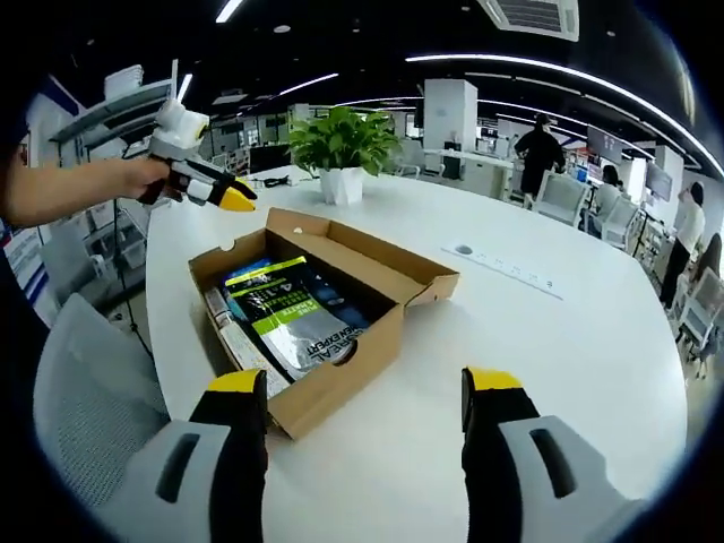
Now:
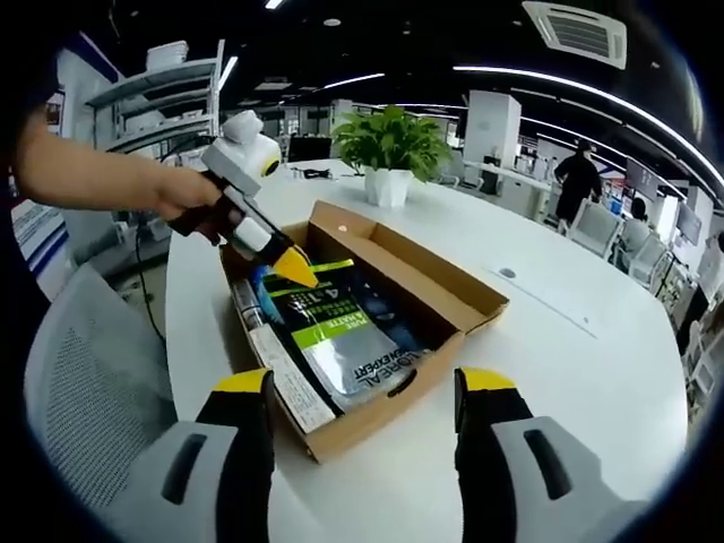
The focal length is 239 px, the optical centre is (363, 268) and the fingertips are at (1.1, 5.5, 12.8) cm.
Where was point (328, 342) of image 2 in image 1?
[283, 327]
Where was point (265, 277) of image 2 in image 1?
[228, 282]
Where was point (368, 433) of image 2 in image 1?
[333, 406]
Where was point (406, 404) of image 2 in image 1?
[366, 378]
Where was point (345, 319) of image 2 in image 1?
[297, 307]
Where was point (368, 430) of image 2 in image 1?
[330, 402]
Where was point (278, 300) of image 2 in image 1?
[240, 298]
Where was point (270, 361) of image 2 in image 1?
[238, 350]
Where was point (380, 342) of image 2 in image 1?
[330, 323]
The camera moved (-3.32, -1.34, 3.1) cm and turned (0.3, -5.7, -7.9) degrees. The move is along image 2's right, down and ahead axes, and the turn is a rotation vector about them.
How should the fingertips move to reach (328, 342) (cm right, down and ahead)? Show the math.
In image 1: (283, 327)
Lens distortion: too large to triangulate
Depth ≈ 19.0 cm
Right of the camera ≈ -2.9 cm
Down from the camera ≈ 6.2 cm
From the fingertips = (right, down, depth) - fingertips = (-2.9, 6.2, 19.0) - (1.1, 5.5, 12.8) = (-4.0, 0.7, 6.2) cm
Between the fingers? no
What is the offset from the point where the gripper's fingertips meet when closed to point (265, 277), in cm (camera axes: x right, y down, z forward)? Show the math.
In image 1: (228, 282)
Lens distortion: too large to triangulate
Depth ≈ 23.8 cm
Right of the camera ≈ -10.4 cm
Down from the camera ≈ 1.0 cm
From the fingertips = (right, down, depth) - fingertips = (-10.4, 1.0, 23.8) - (1.1, 5.5, 12.8) = (-11.5, -4.5, 11.0) cm
Between the fingers? no
